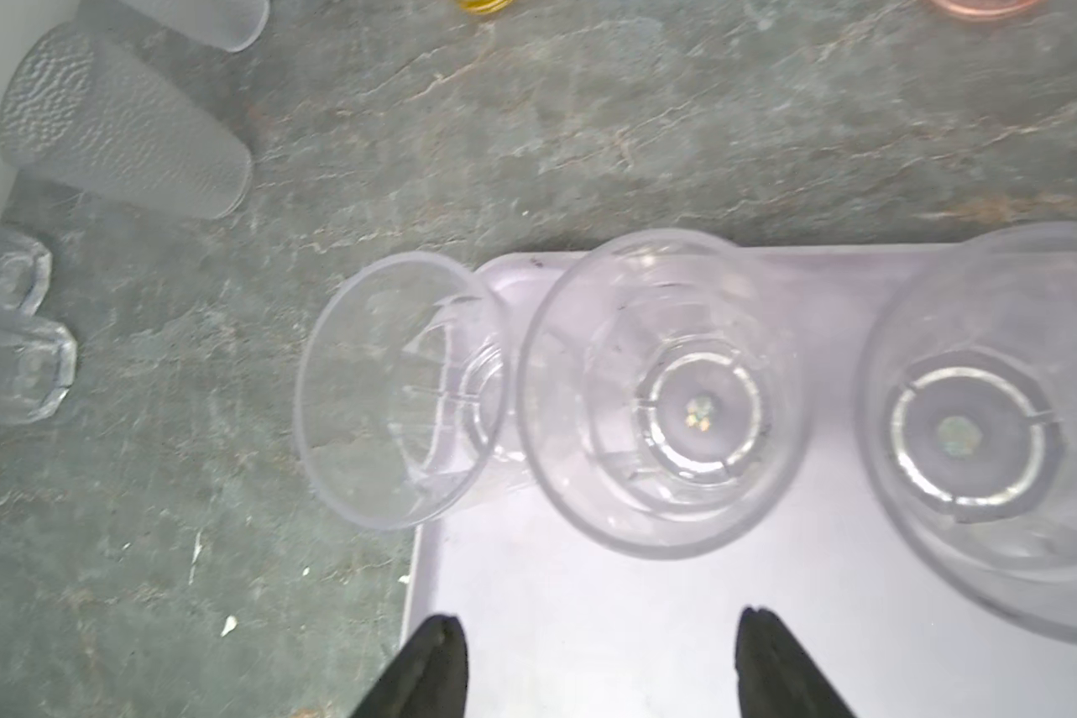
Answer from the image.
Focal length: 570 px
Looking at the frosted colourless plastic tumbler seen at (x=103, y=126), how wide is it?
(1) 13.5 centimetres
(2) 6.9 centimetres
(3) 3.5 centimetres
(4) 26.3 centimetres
2
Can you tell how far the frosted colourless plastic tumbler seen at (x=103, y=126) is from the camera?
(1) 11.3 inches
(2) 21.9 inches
1
